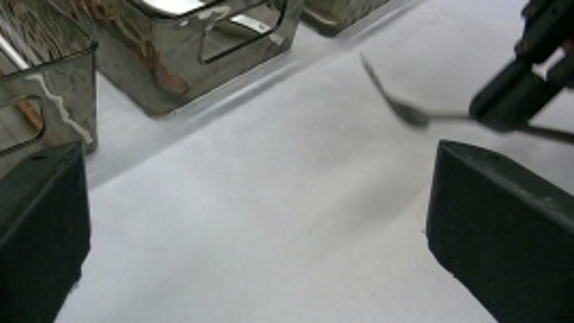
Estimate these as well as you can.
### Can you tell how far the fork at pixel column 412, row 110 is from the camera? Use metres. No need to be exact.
0.37

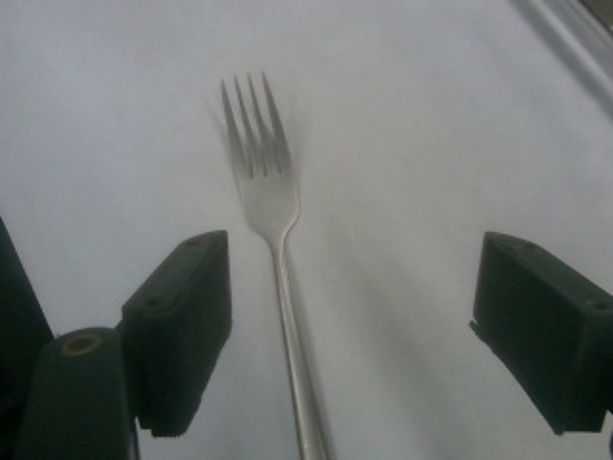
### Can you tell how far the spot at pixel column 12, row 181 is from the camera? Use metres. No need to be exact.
0.19

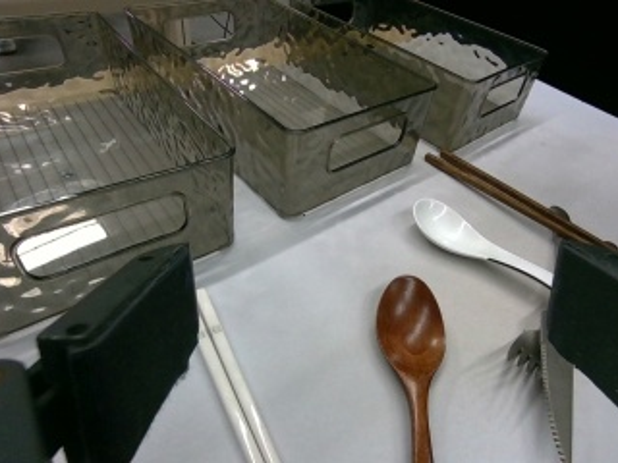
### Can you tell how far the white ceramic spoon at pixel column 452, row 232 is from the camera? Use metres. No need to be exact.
0.30

